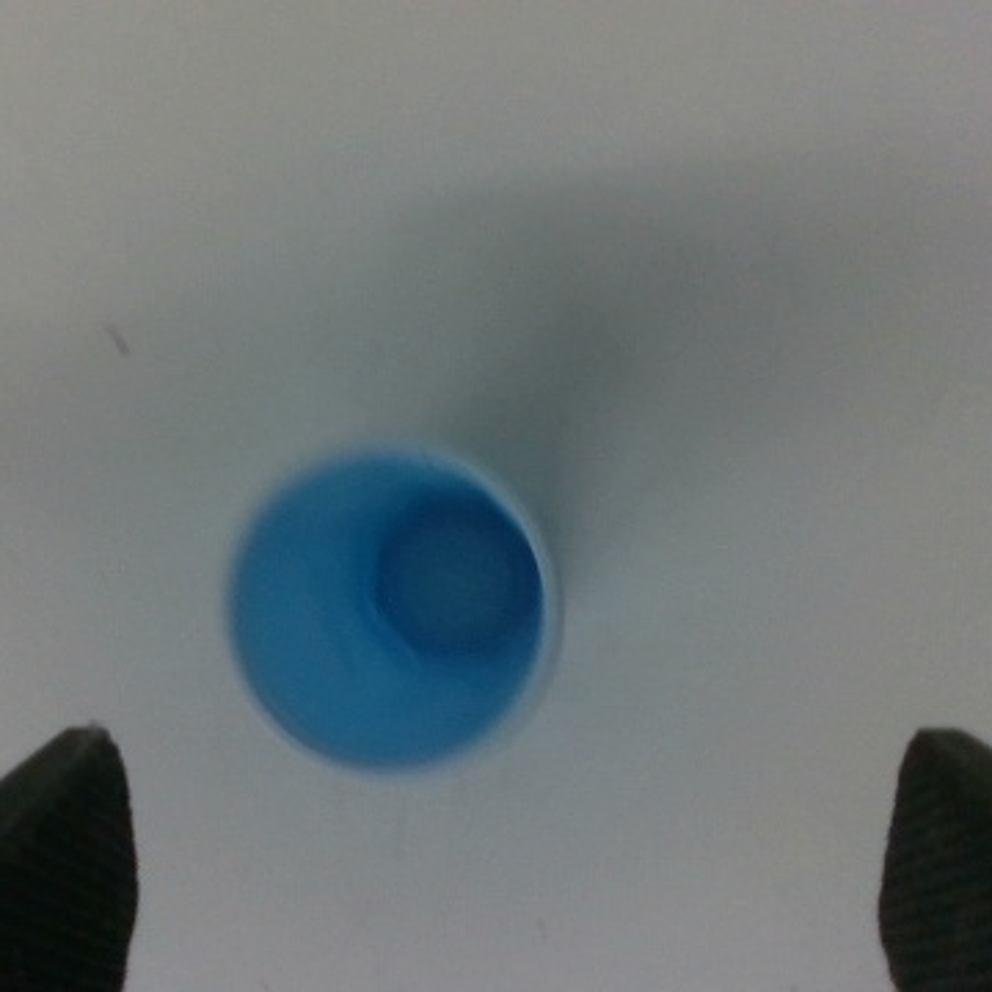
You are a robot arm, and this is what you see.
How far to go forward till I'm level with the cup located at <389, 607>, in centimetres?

about 18.7 centimetres

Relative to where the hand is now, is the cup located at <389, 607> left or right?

left

